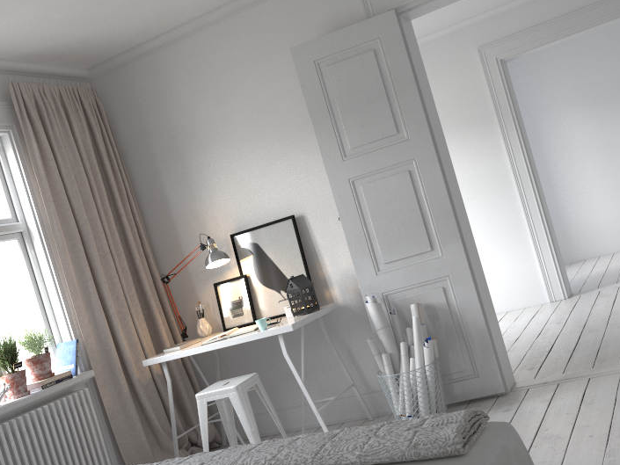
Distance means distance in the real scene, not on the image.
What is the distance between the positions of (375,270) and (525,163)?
3223mm

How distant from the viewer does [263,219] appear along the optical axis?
5138 millimetres

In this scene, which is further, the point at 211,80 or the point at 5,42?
the point at 211,80

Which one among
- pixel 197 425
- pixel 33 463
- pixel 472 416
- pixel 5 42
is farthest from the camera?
pixel 197 425

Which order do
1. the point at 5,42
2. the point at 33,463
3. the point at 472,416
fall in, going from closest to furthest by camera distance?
the point at 472,416 < the point at 33,463 < the point at 5,42

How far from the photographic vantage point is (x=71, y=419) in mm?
4412

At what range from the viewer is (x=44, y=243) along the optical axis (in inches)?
188

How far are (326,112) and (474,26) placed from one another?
3297 millimetres

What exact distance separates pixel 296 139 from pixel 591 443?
2.57 m

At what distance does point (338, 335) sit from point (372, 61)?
1724mm

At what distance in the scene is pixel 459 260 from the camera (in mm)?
4562

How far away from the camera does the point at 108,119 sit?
5.57 meters

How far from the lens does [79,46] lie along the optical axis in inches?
196

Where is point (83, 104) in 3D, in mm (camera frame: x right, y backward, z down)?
(-1536, -5329, -867)

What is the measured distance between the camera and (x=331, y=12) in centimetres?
479

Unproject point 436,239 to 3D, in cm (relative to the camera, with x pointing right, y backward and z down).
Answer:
(75, -459, 4)

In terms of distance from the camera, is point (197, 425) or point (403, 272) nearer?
point (403, 272)

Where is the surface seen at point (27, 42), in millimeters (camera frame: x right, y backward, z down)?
(-1663, -4653, -1117)

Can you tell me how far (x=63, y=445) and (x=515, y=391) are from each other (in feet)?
8.58

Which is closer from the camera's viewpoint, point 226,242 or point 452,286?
point 452,286

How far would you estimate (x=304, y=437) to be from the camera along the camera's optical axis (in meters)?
2.43

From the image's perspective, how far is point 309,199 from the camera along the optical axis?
16.4ft

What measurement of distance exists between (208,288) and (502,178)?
3.40 meters
